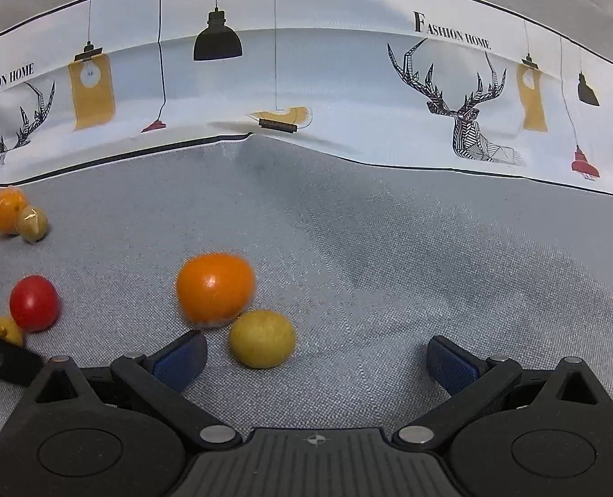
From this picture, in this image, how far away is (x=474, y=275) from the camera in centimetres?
16.0

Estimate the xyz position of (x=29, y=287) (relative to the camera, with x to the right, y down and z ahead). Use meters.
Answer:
(-0.139, 0.018, 0.125)

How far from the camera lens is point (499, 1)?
329 mm

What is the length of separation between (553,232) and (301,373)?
0.246 m

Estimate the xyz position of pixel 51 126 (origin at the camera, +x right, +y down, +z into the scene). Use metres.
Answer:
(-0.336, -0.162, 0.325)

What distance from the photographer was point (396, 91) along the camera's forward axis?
1.198ft

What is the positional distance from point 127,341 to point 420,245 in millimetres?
156

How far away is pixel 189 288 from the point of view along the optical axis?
136 millimetres

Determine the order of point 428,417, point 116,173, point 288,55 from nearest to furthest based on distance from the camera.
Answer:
point 428,417, point 116,173, point 288,55

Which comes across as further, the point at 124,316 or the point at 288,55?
the point at 288,55

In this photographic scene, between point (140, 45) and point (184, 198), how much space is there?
24.8 cm

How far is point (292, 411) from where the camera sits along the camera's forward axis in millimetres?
115

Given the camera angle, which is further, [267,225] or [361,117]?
[361,117]

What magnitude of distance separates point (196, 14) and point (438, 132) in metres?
0.314

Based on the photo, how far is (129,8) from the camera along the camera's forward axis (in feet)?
0.919

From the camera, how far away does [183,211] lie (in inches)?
8.26

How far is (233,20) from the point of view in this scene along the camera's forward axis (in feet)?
1.017

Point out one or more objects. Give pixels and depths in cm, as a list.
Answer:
- orange (214, 288): 13.7 cm
- white printed cloth (320, 90): 36.0 cm
